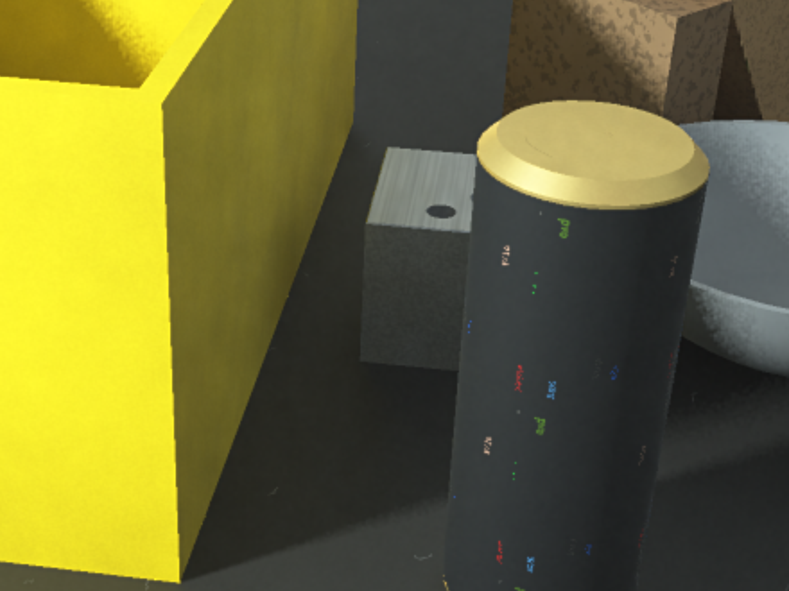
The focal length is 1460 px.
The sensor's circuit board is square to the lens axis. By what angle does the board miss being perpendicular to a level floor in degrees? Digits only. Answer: 30
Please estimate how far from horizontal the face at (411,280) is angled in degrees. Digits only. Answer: 90
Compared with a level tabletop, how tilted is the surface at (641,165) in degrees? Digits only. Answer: 0
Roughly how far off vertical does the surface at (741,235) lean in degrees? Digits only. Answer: 54
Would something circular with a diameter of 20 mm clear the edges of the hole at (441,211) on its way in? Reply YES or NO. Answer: NO.
